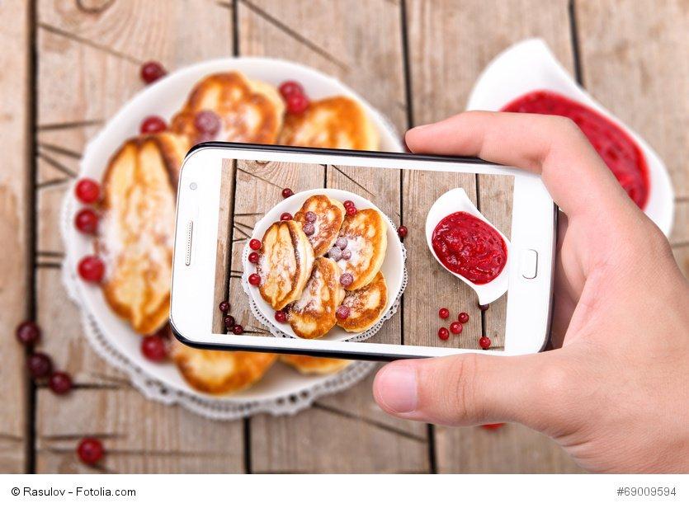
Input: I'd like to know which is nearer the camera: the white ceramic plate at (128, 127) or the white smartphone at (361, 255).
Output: The white smartphone.
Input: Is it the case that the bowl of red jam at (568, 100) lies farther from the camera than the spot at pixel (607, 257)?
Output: Yes.
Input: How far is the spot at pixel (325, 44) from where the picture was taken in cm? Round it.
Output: 47 cm.
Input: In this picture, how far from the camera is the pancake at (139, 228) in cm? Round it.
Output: 43 cm.
